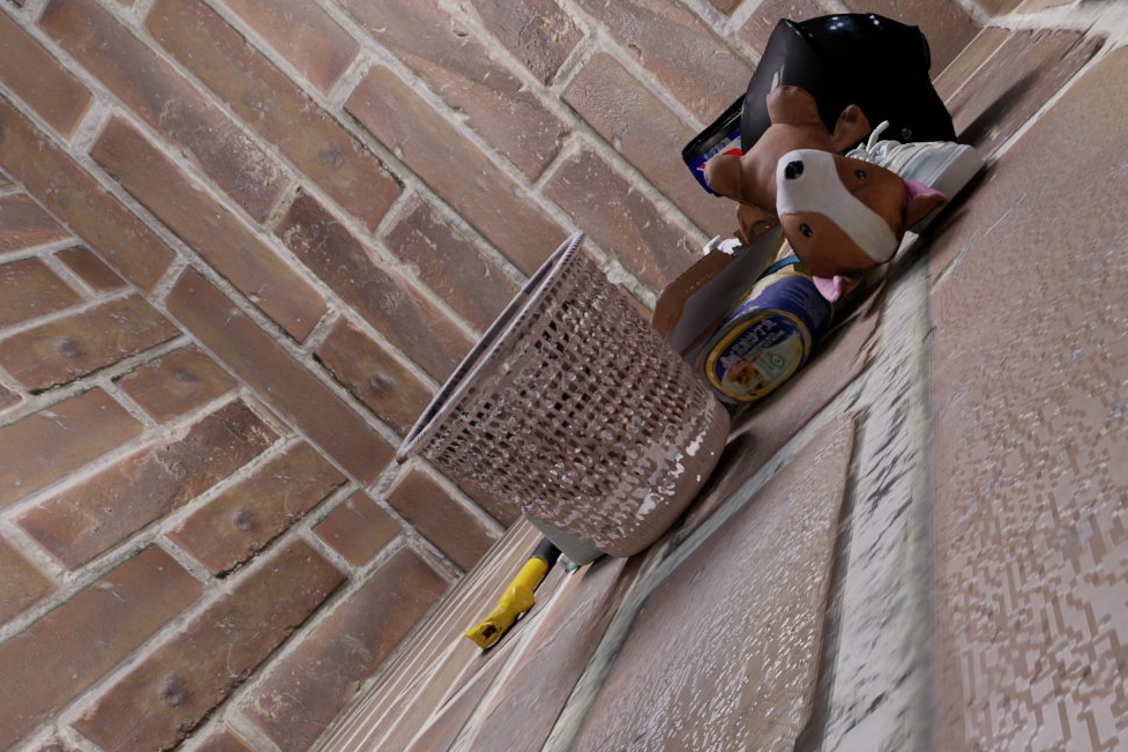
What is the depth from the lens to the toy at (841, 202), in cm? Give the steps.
Opposite edges: (769, 93), (916, 224)
Real size parallel to the image plane: about 15.9 cm
Size in pixels = sqrt((916 - 769)^2 + (224 - 93)^2) = 197 px
Focal length: about 1060 px
Depth = focal length * real size / size in pixels = 1060 * 15.9 / 197 = 85.6 cm
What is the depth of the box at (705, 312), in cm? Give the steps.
Opposite edges: (777, 226), (699, 379)
Real size parallel to the image plane: about 16.5 cm
Size in pixels = sqrt((777 - 699)^2 + (379 - 226)^2) = 172 px
Depth = focal length * real size / size in pixels = 1060 * 16.5 / 172 = 101.7 cm
